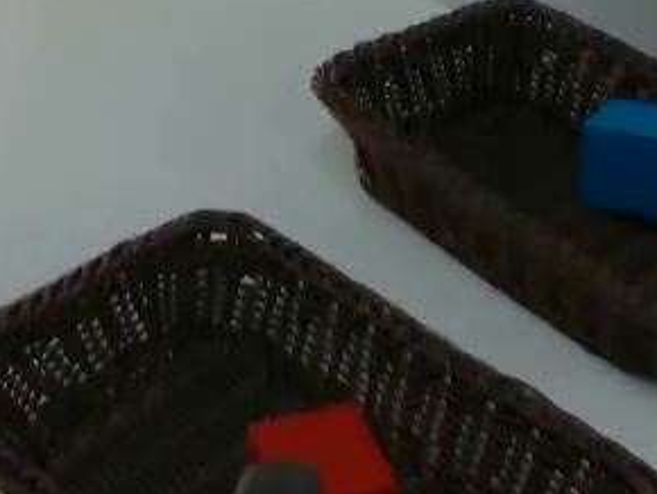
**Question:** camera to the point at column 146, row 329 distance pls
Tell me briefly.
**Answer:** Looks like 0.677 m.

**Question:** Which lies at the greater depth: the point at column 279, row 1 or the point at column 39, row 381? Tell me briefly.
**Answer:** The point at column 279, row 1, I'd say.

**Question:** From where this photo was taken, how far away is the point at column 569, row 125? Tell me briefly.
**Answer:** 0.858 m.

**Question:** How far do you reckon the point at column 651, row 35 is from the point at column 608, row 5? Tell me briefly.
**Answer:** 0.036 m or so.

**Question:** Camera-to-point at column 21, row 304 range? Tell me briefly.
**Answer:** I'd estimate 0.632 m.

